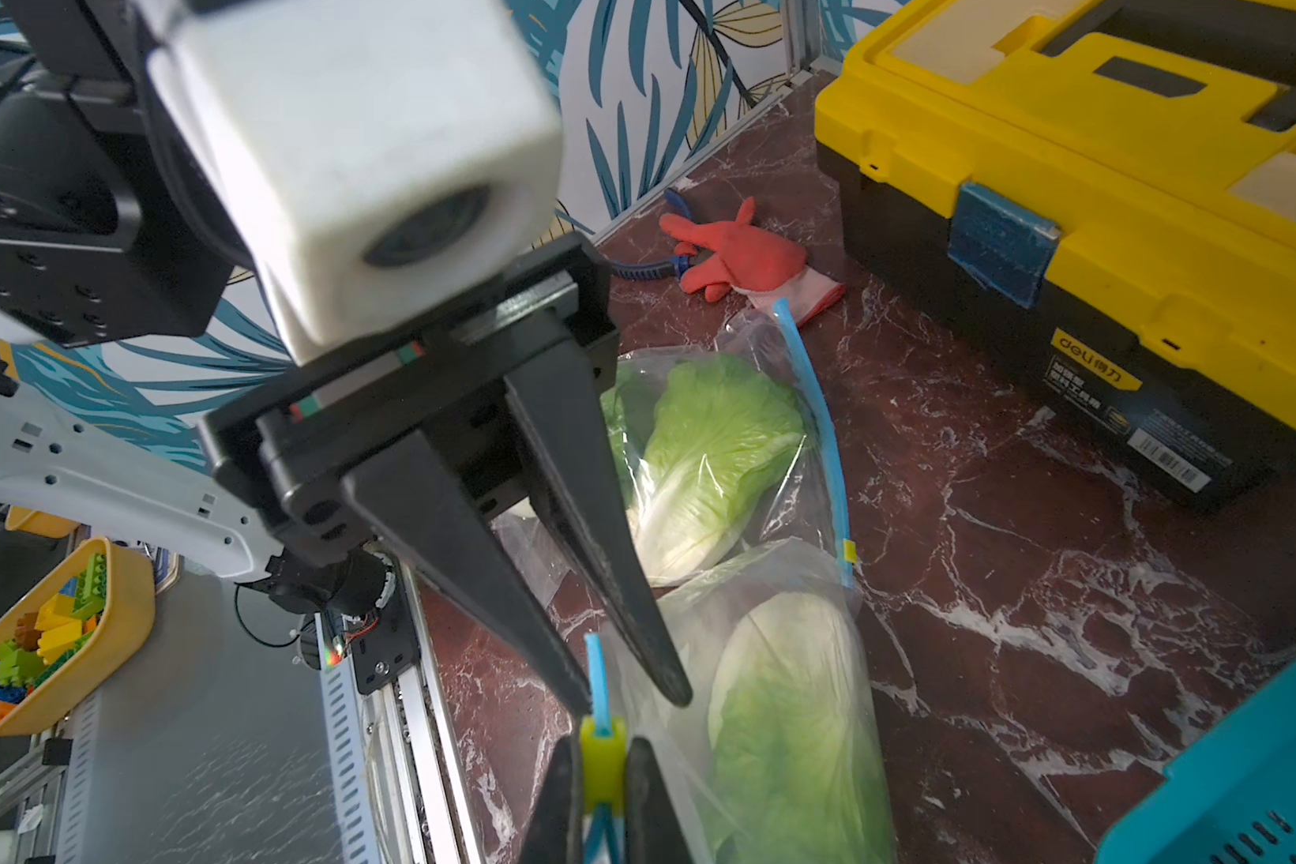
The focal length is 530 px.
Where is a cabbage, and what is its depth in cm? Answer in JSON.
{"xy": [730, 430], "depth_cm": 39.7}
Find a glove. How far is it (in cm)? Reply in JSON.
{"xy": [756, 265], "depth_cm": 53.3}
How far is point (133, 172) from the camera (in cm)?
14.4
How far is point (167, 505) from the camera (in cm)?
37.3
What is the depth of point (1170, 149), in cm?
26.4
